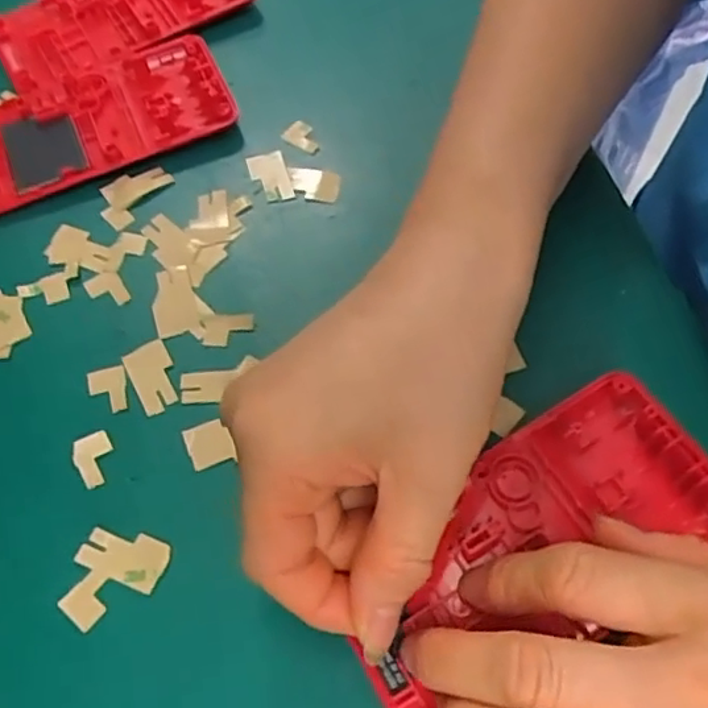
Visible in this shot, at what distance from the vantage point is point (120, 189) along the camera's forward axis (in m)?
0.31

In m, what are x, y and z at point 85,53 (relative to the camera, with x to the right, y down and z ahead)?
(-0.127, -0.142, 0.350)

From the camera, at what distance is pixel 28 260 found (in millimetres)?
298

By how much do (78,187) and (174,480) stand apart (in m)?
0.14

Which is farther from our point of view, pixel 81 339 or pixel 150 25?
pixel 150 25

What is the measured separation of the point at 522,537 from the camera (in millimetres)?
226

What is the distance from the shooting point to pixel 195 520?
0.24 meters

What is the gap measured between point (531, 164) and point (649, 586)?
119 mm

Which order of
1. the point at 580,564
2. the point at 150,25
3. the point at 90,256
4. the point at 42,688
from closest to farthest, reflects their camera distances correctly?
the point at 580,564, the point at 42,688, the point at 90,256, the point at 150,25

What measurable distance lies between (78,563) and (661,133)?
16.44 inches

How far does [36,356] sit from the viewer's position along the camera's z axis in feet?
0.91

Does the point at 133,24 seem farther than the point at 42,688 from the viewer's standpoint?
Yes

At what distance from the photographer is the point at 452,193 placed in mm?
215

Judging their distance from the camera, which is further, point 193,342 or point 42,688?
point 193,342

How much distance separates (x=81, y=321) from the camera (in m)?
0.28

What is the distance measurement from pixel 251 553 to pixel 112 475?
78 millimetres

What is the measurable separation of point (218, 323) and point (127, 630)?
0.357 ft

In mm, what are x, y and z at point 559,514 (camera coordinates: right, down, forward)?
(63, 49, 230)

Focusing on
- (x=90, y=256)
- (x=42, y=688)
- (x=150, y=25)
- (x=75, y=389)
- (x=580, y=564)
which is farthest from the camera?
(x=150, y=25)

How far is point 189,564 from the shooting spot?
0.24 metres

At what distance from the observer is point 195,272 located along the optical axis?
0.29 m

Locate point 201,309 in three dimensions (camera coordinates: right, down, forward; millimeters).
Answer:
(-58, -17, 282)
